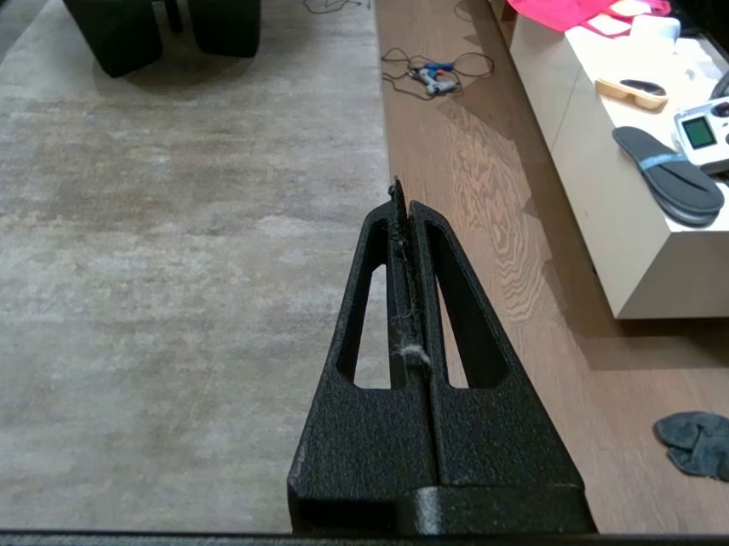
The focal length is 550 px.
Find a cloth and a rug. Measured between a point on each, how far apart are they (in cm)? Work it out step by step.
Cloth: pixel (707, 453), depth ≈ 108.8 cm
Rug: pixel (74, 323), depth ≈ 130.4 cm
Difference in the image plane ≈ 139.0 cm
Depth difference = 130.4 − 108.8 = 21.6 cm
Straight-line distance = √(difference in the image plane² + depth difference²) = √(139.0² + 21.6²) = 140.7 cm
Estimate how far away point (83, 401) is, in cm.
118.2
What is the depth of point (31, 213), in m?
1.527
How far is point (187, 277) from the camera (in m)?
1.399
